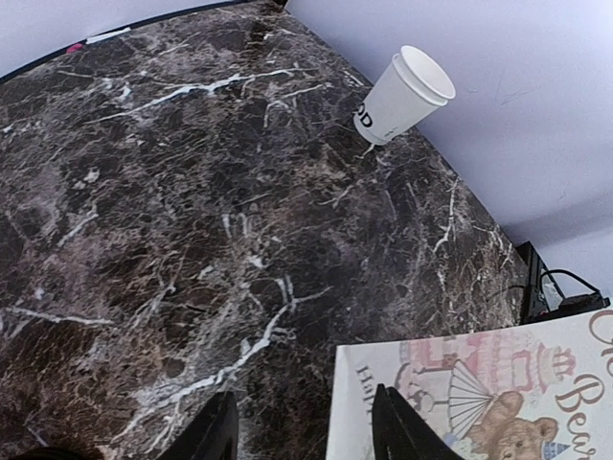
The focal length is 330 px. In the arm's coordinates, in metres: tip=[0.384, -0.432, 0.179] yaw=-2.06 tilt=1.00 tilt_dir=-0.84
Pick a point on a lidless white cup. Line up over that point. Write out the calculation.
Lidless white cup: pixel (402, 91)
Spot straight below the gripper: (206, 396)
Error right in the image ≈ 0.165 m
Error up in the image ≈ 0.311 m
Image right, in the arm's axes = (cos(yaw), sin(yaw)) = (cos(-2.06), sin(-2.06)) = (-0.470, -0.883)
Image up, in the arm's axes = (-sin(yaw), cos(yaw)) = (0.883, -0.470)
Move = error right × image right + error up × image up = 0.165 × (-0.470, -0.883) + 0.311 × (0.883, -0.470) = (0.197, -0.292) m
Goal = tip + move = (0.384, -0.432) + (0.197, -0.292) = (0.581, -0.724) m
Length of the move = √(0.197² + (-0.292)²) = 0.352 m
Lined up before the move (within 0.02 m)? 0.352 ≥ 0.02, so no
